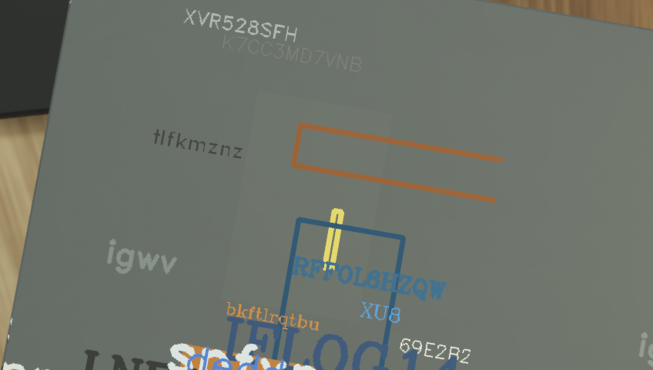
The camera is separated from point 118,199 by 27.1 cm.
The image puts point 80,174 at a depth of 27.1 cm.
The camera is separated from point 515,14 by 27.3 cm.
Seen from the camera, point 569,52 lies at a depth of 27.2 cm.
Point 118,199 and point 645,127 are 15.2 cm apart.
A straight line from point 569,52 to point 572,284 would be 6.6 cm long.
The direct distance between point 80,174 and point 515,14 works out to 13.3 cm.
